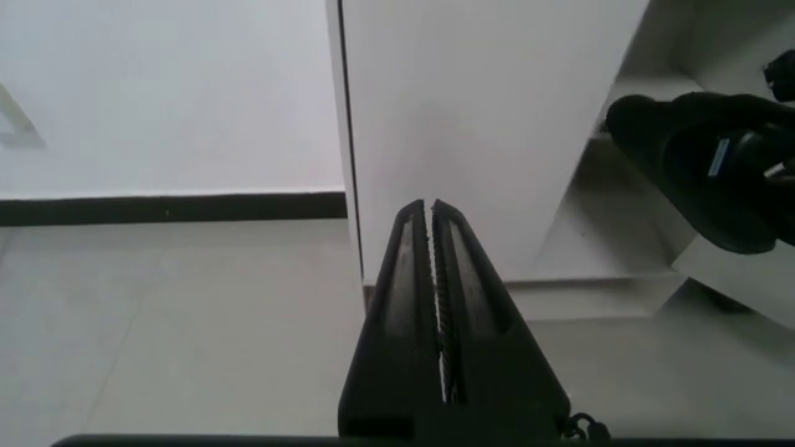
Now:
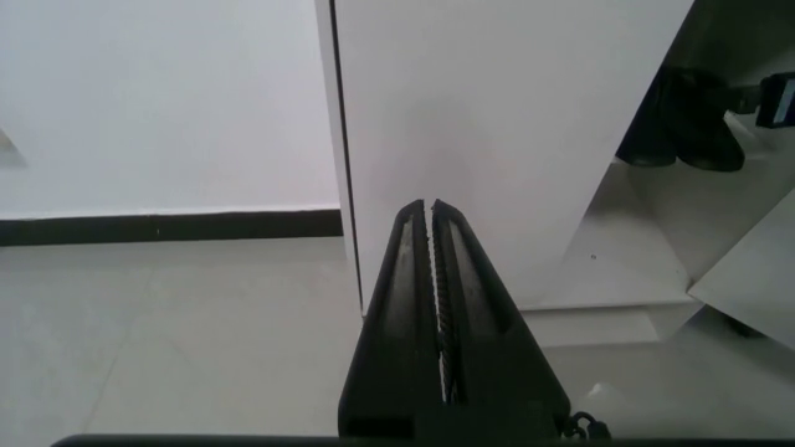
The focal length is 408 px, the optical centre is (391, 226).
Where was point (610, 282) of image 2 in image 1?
[597, 256]
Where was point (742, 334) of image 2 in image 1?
[725, 310]
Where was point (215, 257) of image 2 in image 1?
[222, 238]
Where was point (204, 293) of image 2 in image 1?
[212, 271]
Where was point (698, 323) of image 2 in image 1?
[683, 297]
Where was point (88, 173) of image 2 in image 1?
[102, 155]
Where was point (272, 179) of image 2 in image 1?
[278, 161]
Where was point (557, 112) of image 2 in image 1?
[541, 83]
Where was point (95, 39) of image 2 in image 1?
[113, 25]
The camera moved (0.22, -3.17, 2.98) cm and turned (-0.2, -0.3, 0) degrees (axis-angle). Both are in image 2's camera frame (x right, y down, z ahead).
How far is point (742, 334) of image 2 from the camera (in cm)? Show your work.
In image 1: (725, 310)
Lens distortion: too large to triangulate
Depth by eye ≈ 58.7 cm
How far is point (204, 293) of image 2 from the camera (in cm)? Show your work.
In image 1: (212, 271)
Lens distortion: small
Without the rotation = (212, 271) rotated by (0.2, 0.3, 0) degrees = (215, 269)
Shift in y = 269 − 293 = -24 px
Pixels from centre = 269 − 226 = 43 px
Depth = (focal length × move down − pixels from centre × move ahead) / shift = (408 × (-3.17) − 43 × 2.98) / (-24) = (-1293.36 − 128.14) / (-24) = -1421.5 / (-24) = 59.2 cm
